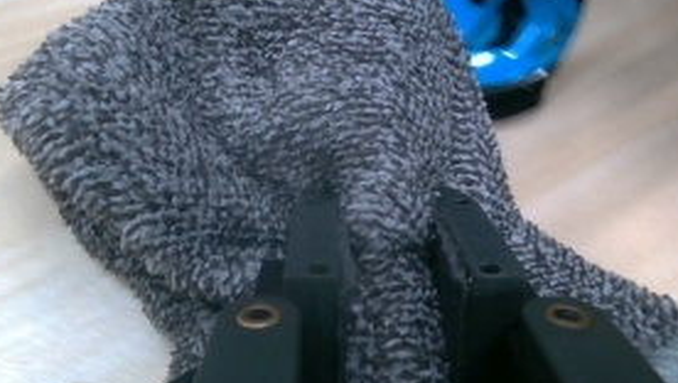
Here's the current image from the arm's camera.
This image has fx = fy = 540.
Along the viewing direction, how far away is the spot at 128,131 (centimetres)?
approx. 8.3 cm
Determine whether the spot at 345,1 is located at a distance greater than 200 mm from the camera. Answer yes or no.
no
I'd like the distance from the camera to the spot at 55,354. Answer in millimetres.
approx. 104 mm
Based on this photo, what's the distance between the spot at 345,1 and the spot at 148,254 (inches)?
approx. 2.2 in
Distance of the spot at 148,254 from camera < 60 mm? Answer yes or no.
no
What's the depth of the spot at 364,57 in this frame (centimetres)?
approx. 9.3 cm
